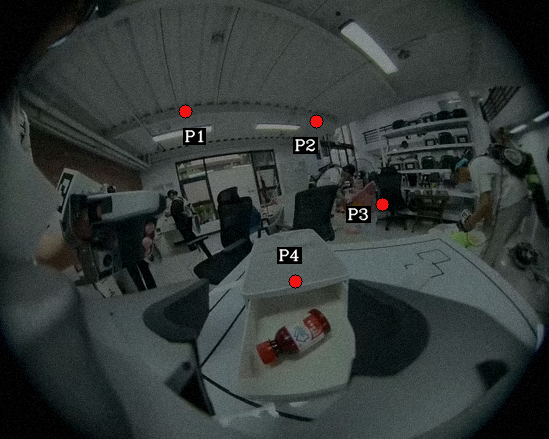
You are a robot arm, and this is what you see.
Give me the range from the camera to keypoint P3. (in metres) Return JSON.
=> {"answer_m": 2.00}
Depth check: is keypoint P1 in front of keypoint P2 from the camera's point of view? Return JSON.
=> {"answer": true}
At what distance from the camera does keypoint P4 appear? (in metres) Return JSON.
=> {"answer_m": 0.21}
